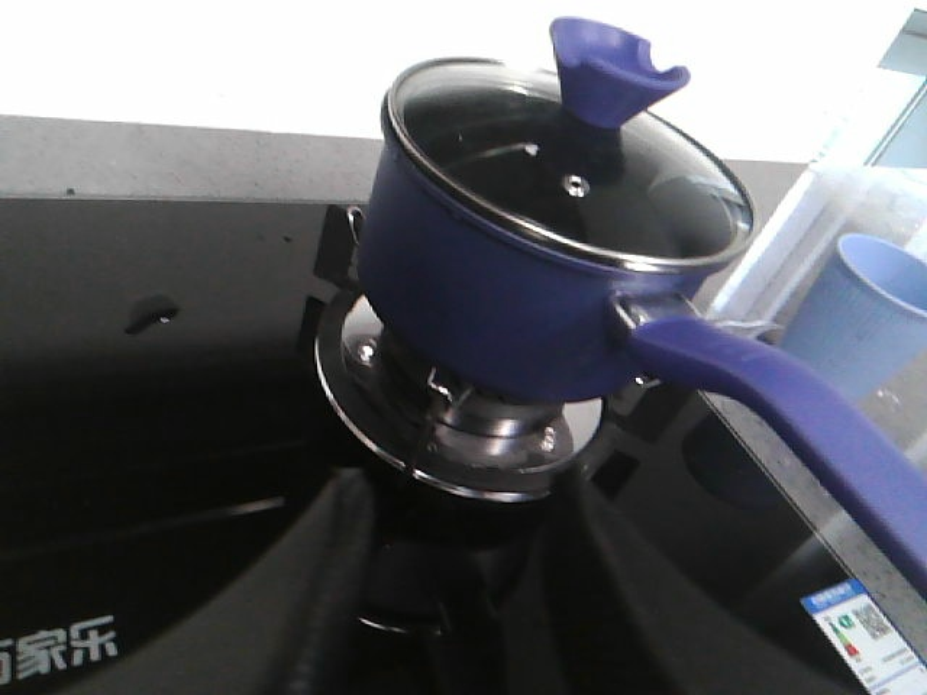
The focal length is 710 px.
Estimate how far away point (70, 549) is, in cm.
27.1
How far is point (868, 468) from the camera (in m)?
0.196
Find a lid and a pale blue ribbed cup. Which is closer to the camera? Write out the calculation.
Lid: pixel (600, 187), depth ≈ 27.6 cm
Pale blue ribbed cup: pixel (858, 326), depth ≈ 42.3 cm
Compare the depths: 27.6 < 42.3
Closer to the camera: lid
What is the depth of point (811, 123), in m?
0.849
